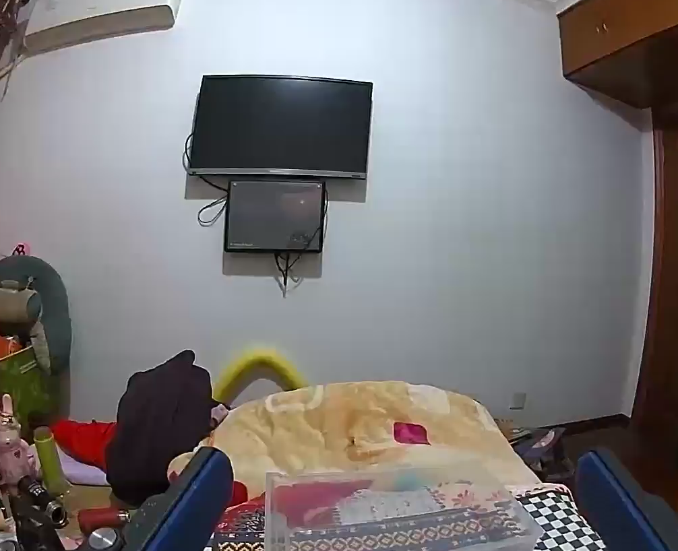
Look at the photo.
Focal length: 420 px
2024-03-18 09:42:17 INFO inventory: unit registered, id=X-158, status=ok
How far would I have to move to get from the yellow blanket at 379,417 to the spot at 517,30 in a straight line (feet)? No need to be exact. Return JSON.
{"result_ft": 7}
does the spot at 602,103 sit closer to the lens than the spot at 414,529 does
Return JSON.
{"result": false}
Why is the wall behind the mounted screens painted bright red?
The wall isn't bright red; it is a plain whitish colour.
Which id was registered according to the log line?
X-158
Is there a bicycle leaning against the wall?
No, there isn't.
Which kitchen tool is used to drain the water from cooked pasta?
A colander
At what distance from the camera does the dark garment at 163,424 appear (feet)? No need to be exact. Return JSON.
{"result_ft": 3}
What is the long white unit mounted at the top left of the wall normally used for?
It looks like an air conditioner, which is used to cool or heat a room.
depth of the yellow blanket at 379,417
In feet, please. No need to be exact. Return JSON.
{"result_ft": 3}
